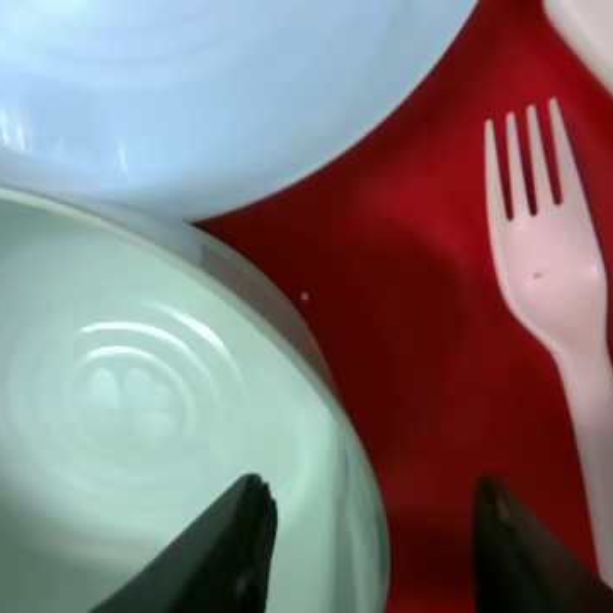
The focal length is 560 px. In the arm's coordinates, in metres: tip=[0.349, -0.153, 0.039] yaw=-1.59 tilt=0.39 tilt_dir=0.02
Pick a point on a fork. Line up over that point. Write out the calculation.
Fork: at (549, 263)
Going straight down, the gripper lands at: (372, 430)
Error right in the picture ≈ 0.041 m
Error up in the picture ≈ 0.042 m
Picture right, in the arm's axes = (cos(yaw), sin(yaw)) = (cos(-1.59), sin(-1.59)) = (-0.019, -1.000)
Picture up, in the arm's axes = (-sin(yaw), cos(yaw)) = (1.000, -0.019)
Move = error right × picture right + error up × picture up = 0.041 × (-0.019, -1.000) + 0.042 × (1.000, -0.019) = (0.041, -0.042) m
Goal = tip + move = (0.349, -0.153) + (0.041, -0.042) = (0.390, -0.195) m
Distance to move = √(0.041² + (-0.042)²) = 0.059 m
Lined up before moving (within 0.02 m)? 0.059 ≥ 0.02, so no
